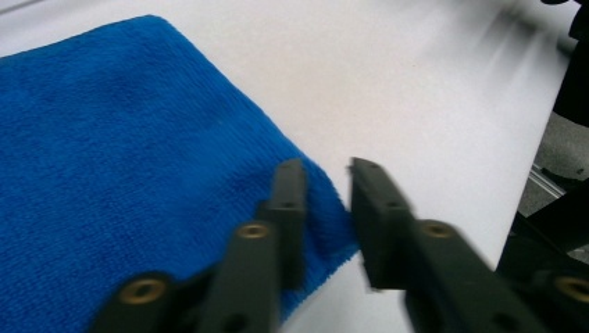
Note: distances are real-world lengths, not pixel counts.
The direct distance between pixel [88, 268] and pixel [81, 67] works out to 3.4 inches.
The distance between the lens and pixel [81, 67] is 5.0 inches.
The estimated depth of pixel [88, 268] from the camera is 3.6 inches.
Looking through the camera, pixel [403, 175] is about 6.9 inches away.
Looking at pixel [307, 254] and pixel [368, 61], the one further back is pixel [368, 61].
